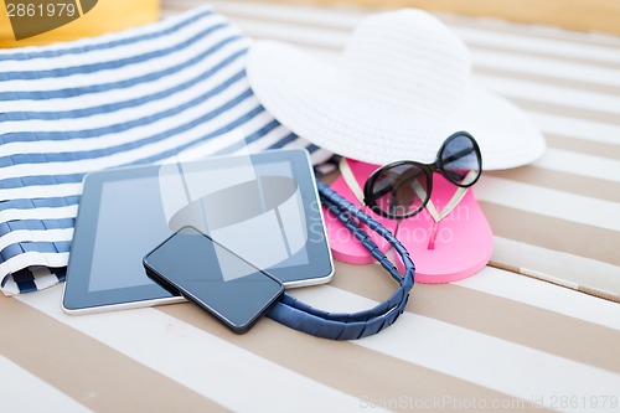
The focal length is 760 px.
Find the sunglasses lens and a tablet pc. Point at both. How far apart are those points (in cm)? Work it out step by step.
Sunglasses lens: at (401, 190), depth ≈ 76.0 cm
Tablet pc: at (181, 201), depth ≈ 75.0 cm
Gap across the image ≈ 21.7 cm
Depth gap = 76.0 - 75.0 = 1.0 cm
Straight-line distance = √(gap across the image² + depth gap²) = √(21.7² + 1.0²) = 21.7 cm
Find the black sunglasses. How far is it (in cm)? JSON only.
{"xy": [418, 177], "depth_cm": 76.2}
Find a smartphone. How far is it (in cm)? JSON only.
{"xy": [213, 278], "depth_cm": 68.4}
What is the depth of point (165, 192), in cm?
75.8
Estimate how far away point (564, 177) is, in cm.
83.3
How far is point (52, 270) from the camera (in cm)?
70.5
